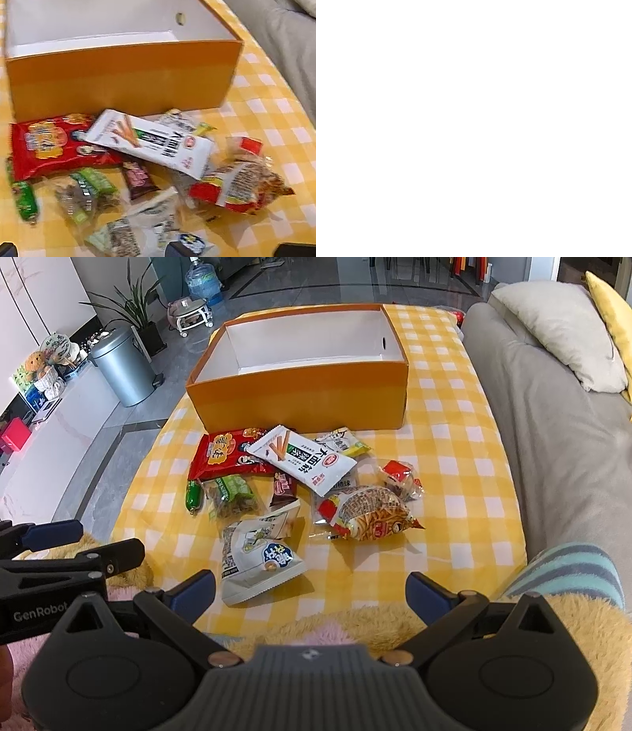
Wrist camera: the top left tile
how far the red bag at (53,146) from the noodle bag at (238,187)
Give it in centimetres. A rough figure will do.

20cm

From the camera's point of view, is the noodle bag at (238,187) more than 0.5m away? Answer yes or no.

no

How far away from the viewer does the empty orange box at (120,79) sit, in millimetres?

397mm

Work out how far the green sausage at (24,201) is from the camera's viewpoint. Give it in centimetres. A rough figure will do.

32cm

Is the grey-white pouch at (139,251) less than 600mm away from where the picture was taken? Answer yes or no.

yes

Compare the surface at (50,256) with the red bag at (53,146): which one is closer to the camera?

the surface at (50,256)

